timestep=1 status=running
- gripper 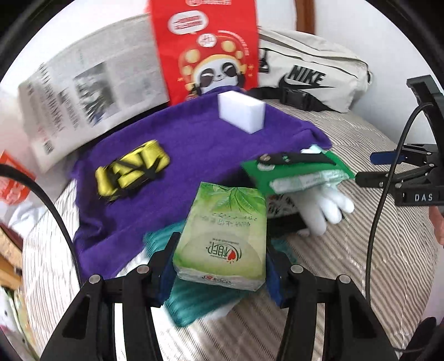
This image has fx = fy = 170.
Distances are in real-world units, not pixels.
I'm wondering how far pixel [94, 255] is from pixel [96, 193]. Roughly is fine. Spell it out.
Eleven centimetres.
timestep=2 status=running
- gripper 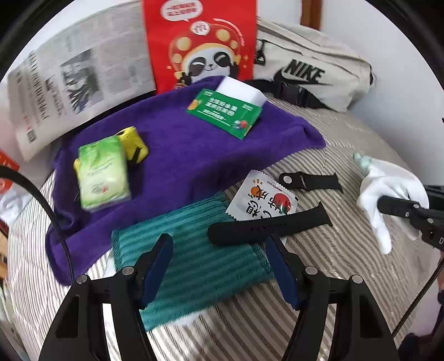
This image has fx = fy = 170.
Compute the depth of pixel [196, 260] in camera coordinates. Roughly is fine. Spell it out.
Twelve centimetres.
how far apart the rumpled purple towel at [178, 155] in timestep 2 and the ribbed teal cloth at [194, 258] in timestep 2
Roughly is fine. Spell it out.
Thirteen centimetres.
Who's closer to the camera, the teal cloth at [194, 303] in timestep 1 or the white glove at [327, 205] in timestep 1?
The teal cloth.
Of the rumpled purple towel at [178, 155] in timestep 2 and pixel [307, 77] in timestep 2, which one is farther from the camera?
Pixel [307, 77] in timestep 2.
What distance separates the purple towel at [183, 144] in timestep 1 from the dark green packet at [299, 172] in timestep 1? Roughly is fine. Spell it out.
Eighteen centimetres.
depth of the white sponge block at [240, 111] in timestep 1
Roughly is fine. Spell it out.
Twenty-five centimetres.
